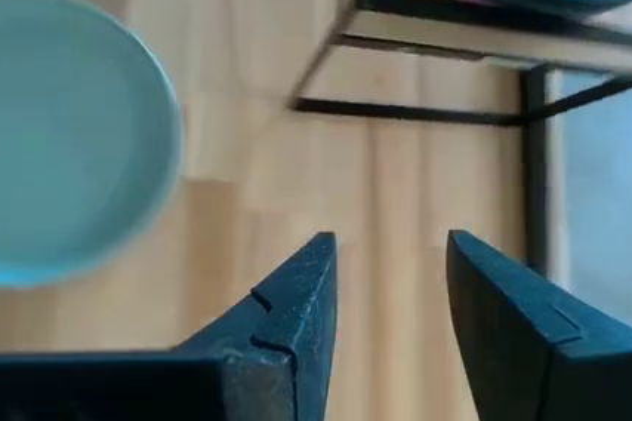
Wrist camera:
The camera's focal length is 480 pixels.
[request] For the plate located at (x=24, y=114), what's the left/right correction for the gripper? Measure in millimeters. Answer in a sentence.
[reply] With respect to the gripper tips, the lateral displacement of the plate located at (x=24, y=114) is 225 millimeters left.
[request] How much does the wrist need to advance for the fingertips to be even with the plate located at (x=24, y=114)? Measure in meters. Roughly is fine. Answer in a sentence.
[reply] In the pointing direction, the distance still to close between the jaws and the plate located at (x=24, y=114) is 0.21 meters.
